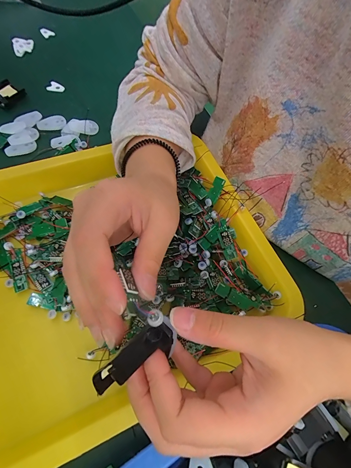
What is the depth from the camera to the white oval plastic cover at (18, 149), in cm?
31.9
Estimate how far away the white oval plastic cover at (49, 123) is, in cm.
34.1
